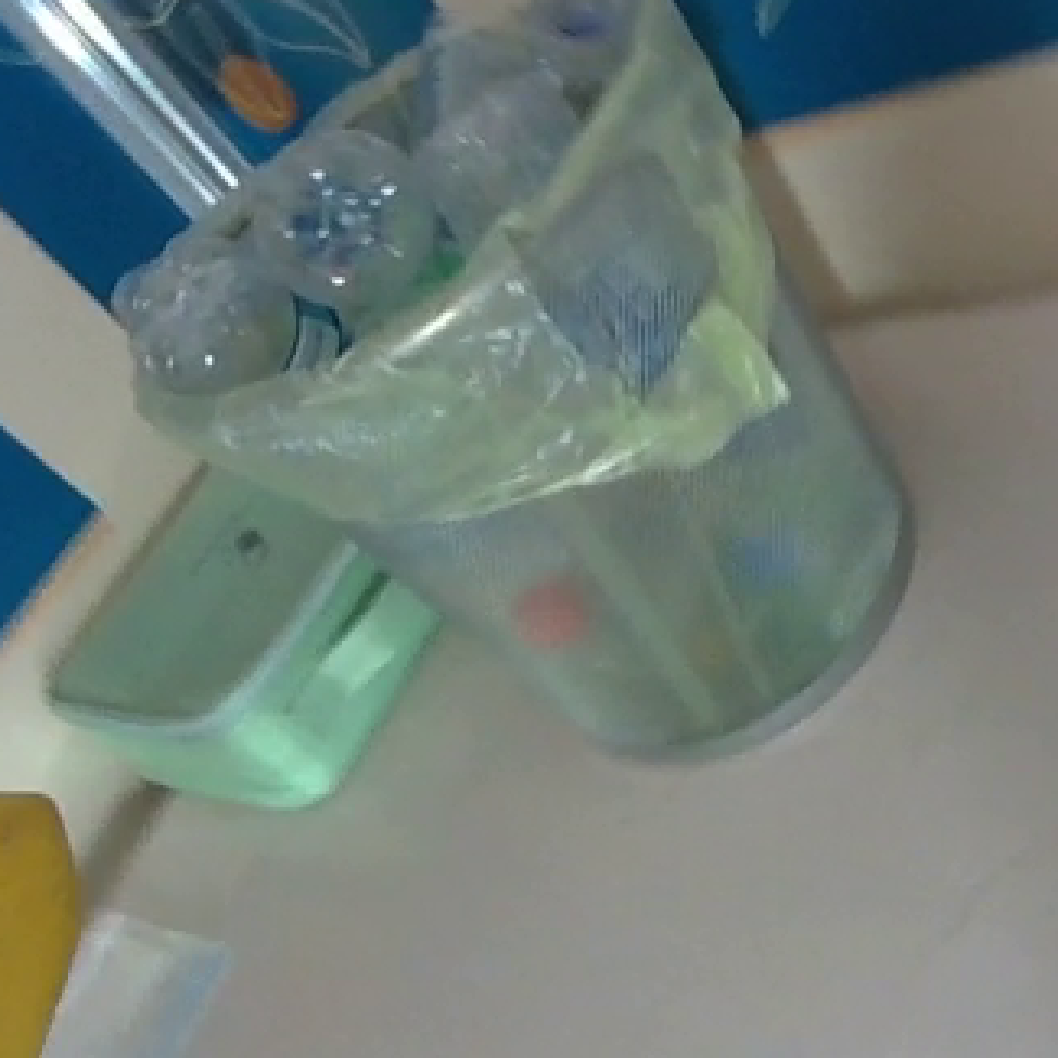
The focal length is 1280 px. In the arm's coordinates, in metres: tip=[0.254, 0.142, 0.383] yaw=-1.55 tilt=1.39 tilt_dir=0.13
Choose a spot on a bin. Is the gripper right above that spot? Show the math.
Bin: pixel (633, 542)
Going straight down, the gripper lands: below the image
Offset right in the image ≈ -0.156 m
Offset up in the image ≈ 0.305 m
Image right, in the arm's axes = (cos(yaw), sin(yaw)) = (cos(-1.55), sin(-1.55)) = (0.021, -1.000)
Image up, in the arm's axes = (-sin(yaw), cos(yaw)) = (1.000, 0.021)
Move = offset right · image right + offset up · image up = -0.156 · (0.021, -1.000) + 0.305 · (1.000, 0.021) = (0.302, 0.162) m
Goal = tip + move = (0.254, 0.142) + (0.302, 0.162) = (0.556, 0.304) m
Length of the move = √(0.302² + 0.162²) = 0.343 m
Lined up (within 0.02 m)? 0.343 ≥ 0.02, so no
